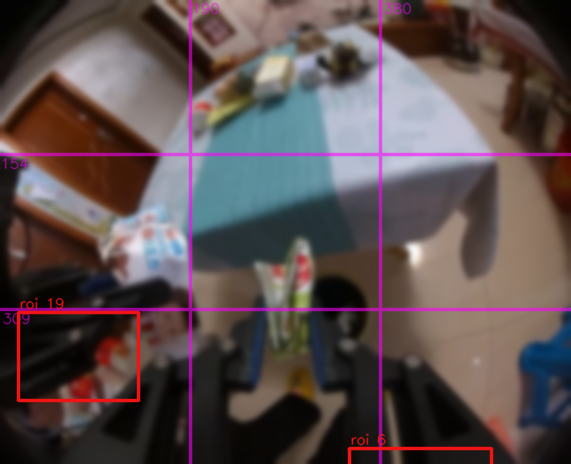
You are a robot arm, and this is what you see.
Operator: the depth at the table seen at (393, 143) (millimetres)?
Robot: about 189mm
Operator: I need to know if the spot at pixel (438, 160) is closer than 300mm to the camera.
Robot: yes
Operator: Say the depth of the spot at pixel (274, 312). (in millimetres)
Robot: about 111mm
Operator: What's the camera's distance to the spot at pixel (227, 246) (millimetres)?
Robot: about 302mm
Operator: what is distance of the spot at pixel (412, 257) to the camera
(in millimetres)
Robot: about 704mm
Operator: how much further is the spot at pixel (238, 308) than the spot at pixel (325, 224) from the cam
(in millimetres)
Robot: about 752mm
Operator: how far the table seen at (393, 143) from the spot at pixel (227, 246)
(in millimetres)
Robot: about 248mm
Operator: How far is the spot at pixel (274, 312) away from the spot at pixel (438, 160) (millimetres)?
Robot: about 197mm
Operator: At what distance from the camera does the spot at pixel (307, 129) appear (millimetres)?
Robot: about 255mm
